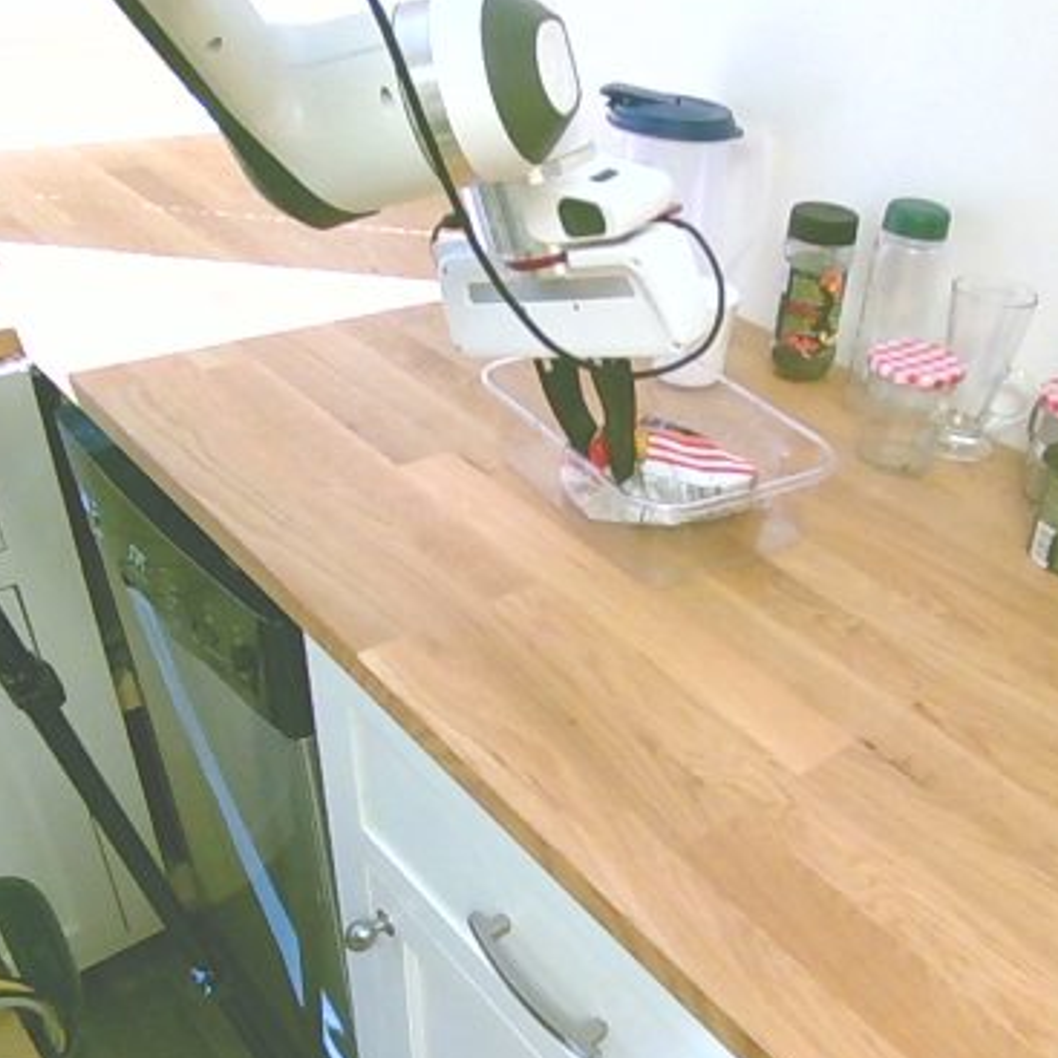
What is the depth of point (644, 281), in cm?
67.7
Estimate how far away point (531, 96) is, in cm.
56.1
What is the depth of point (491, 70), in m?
0.546
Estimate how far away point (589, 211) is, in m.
0.654
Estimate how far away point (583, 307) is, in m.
0.717
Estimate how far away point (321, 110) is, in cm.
56.4
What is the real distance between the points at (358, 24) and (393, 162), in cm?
6.5
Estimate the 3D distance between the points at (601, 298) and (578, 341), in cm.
4.0
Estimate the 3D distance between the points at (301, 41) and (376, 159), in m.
0.066
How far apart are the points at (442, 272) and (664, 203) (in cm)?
17.9
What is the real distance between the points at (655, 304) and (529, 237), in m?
0.086
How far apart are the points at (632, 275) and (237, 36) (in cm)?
24.8
